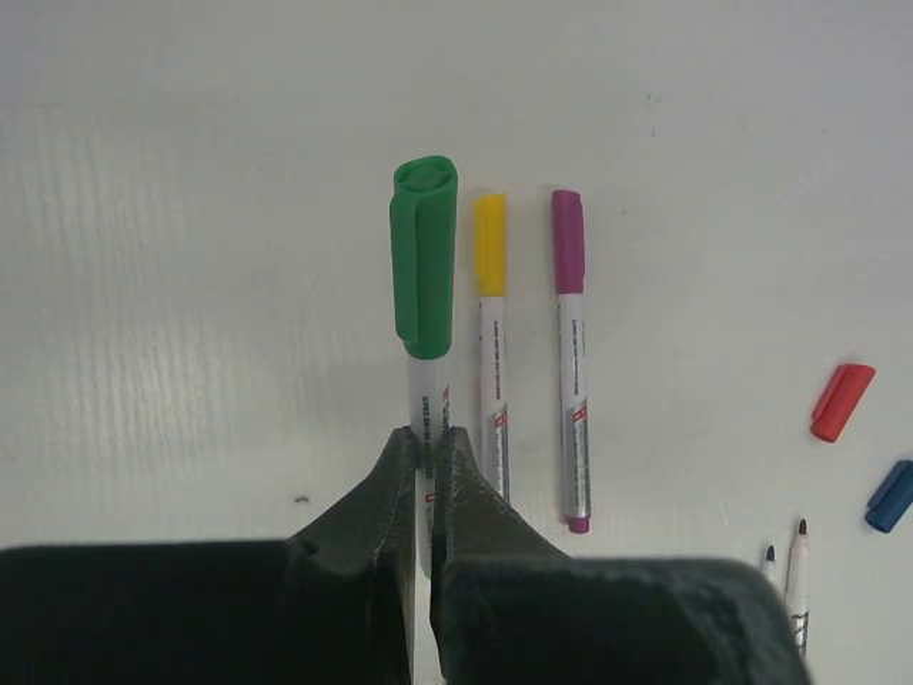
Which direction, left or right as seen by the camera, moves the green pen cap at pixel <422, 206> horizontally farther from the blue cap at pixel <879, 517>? left
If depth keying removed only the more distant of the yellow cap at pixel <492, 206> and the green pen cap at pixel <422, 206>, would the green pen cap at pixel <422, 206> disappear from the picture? no
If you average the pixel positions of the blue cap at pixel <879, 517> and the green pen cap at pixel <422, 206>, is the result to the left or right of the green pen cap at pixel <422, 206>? right
